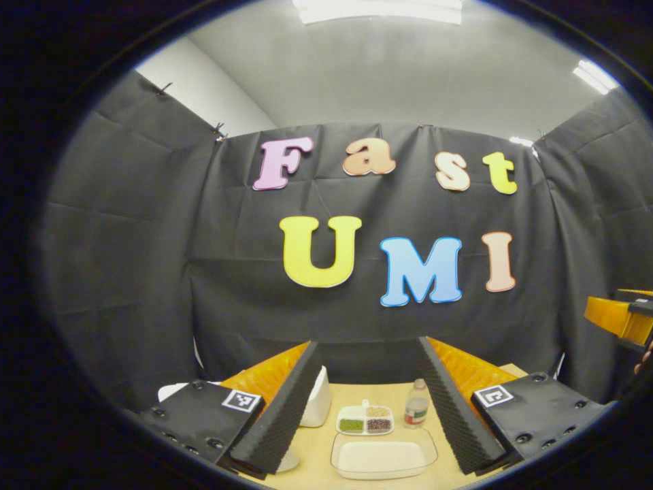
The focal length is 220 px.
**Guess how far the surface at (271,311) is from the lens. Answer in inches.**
About 36.3 inches

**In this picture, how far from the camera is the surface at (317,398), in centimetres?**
About 47.7 centimetres

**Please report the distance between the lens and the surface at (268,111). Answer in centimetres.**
About 217.9 centimetres

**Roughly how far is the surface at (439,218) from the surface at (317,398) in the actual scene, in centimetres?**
About 92.2 centimetres

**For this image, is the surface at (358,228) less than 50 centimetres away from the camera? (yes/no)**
No

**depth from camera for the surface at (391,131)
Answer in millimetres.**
About 976 millimetres

